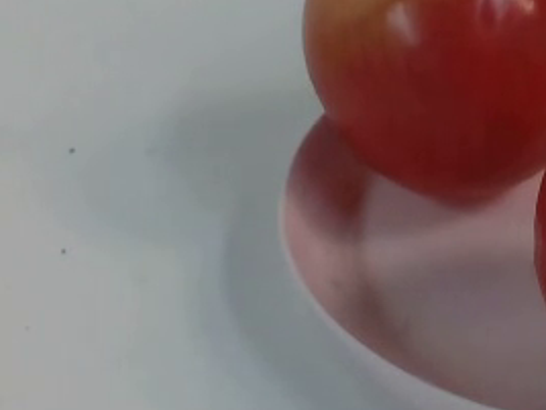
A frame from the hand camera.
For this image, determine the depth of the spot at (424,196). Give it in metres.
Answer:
0.351m or so.
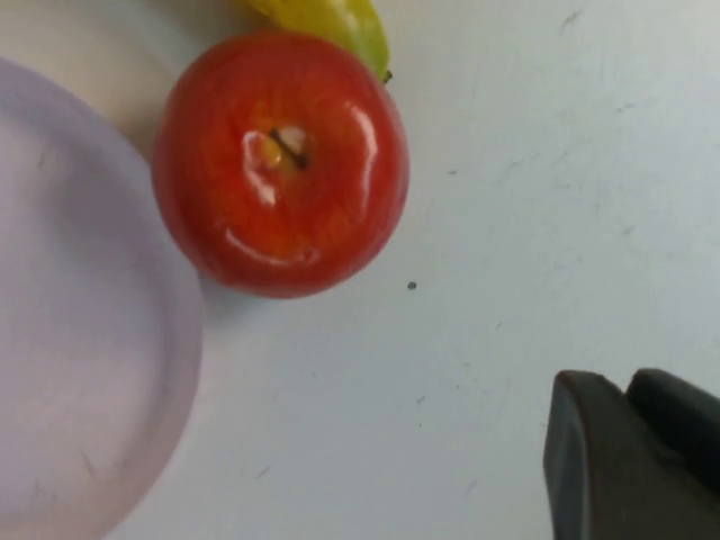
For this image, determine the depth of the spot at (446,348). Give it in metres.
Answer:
0.282m or so.
